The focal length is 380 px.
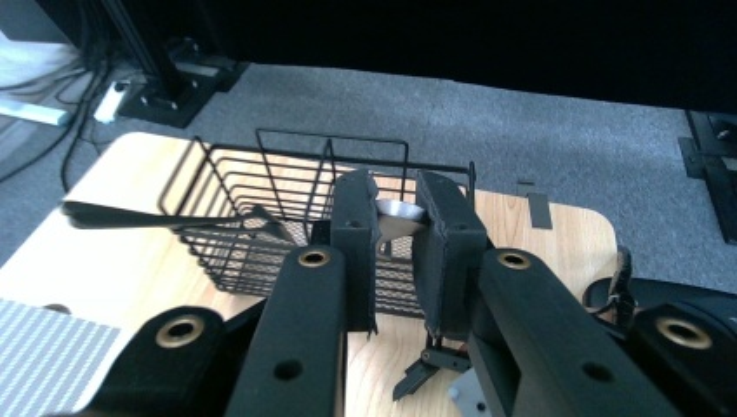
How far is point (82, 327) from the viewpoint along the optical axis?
0.340 metres

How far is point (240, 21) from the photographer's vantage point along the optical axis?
1073 millimetres

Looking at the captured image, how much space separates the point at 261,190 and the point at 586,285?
1.083 ft

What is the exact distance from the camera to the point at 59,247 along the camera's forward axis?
388 mm

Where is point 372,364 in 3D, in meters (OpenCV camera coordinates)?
(0.003, 0.131, 0.318)

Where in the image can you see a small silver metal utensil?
(398, 218)

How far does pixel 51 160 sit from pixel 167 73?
0.498 meters

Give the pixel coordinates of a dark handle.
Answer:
(131,214)

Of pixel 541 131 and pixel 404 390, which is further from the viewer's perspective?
pixel 541 131

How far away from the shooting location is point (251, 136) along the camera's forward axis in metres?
1.321

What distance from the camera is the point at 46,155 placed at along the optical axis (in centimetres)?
131.4

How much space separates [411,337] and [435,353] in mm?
59

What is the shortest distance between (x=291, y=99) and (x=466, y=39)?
2.354ft

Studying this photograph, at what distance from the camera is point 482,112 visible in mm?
1345

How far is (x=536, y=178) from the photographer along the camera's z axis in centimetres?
117.2

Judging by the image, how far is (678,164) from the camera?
3.885 ft

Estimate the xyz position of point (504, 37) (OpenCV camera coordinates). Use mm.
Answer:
(336, -423, 925)

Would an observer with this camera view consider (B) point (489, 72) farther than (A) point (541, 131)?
No

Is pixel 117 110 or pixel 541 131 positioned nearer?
pixel 541 131
